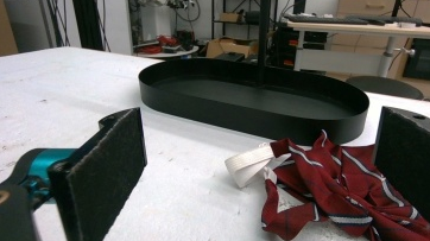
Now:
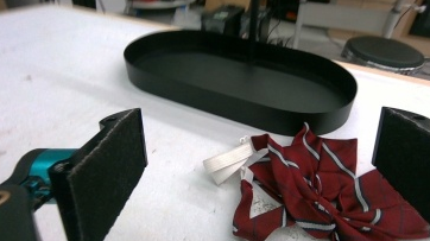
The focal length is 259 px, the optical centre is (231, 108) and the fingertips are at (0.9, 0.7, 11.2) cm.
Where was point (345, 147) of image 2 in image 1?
[365, 153]
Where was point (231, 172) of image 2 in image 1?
[254, 172]
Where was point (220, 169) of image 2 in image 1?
[243, 167]
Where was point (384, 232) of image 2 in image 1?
[425, 226]
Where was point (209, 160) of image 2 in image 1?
[231, 159]
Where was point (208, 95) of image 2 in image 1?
[223, 108]
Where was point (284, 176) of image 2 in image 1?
[310, 174]
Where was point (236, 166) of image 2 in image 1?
[259, 166]
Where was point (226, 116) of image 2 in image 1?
[241, 130]
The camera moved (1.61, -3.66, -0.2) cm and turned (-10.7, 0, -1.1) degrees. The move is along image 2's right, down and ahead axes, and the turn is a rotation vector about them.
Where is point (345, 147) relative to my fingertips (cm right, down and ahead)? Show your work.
Same point in image 1: (365, 153)
Lens distortion: small
Without the rotation = (365, 153) rotated by (10.7, 0, 1.1) degrees = (363, 107)
Shift in y = 107 - 147 = -40 px
Pixels from centre = 107 - 108 = -1 px
Depth = (focal length * move down - pixels from centre * move ahead) / shift = (259 * (-3.66) - (-1) * (-0.2)) / (-40) = (-947.94 - 0.2) / (-40) = -948.14 / (-40) = 23.7 cm
Right of the camera = (x - centre x) * depth / focal length = (345 - 231) * 23.7 / 259 = 10.4 cm
Down from the camera = (y - centre y) * depth / focal length = (147 - 108) * 23.7 / 259 = 3.6 cm
Offset = (right, down, depth) - fingertips = (10.4, 3.6, 23.7) - (0.9, 0.7, 11.2) = (9.5, 2.9, 12.5) cm
Between the fingers? no
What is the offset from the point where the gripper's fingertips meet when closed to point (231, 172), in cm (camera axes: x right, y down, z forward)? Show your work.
Same point in image 1: (254, 172)
Lens distortion: small
Without the rotation = (254, 172) rotated by (10.7, 0, 1.1) degrees = (253, 123)
Shift in y = 123 - 172 = -49 px
Pixels from centre = 123 - 108 = 15 px
Depth = (focal length * move down - pixels from centre * move ahead) / shift = (259 * (-3.66) - 15 * (-0.2)) / (-49) = (-947.94 - (-3)) / (-49) = -944.94 / (-49) = 19.3 cm
Right of the camera = (x - centre x) * depth / focal length = (231 - 231) * 19.3 / 259 = 0.0 cm
Down from the camera = (y - centre y) * depth / focal length = (172 - 108) * 19.3 / 259 = 4.8 cm
Offset = (right, down, depth) - fingertips = (0.0, 4.8, 19.3) - (0.9, 0.7, 11.2) = (-0.9, 4.1, 8.1) cm
Between the fingers? no
